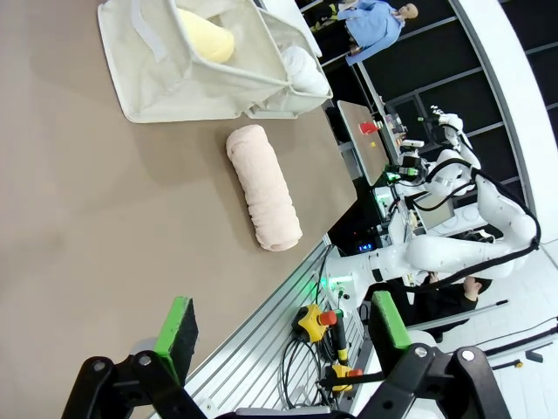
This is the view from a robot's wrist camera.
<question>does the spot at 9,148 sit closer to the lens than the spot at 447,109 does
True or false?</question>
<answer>true</answer>
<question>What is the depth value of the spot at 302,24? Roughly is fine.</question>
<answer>around 145 cm</answer>
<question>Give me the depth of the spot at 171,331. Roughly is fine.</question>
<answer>around 11 cm</answer>
